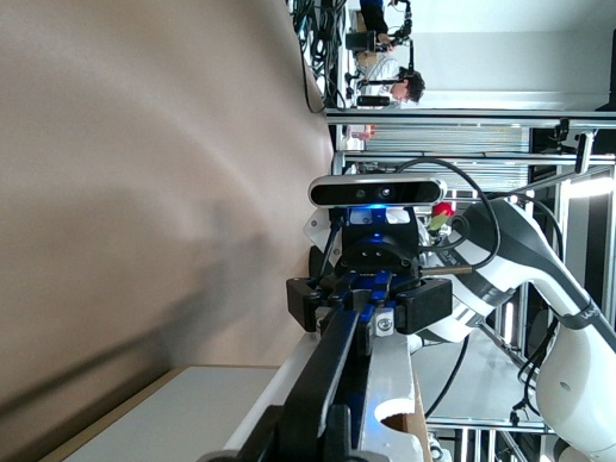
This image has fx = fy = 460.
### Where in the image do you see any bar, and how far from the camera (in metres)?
(392, 376), 0.215 m

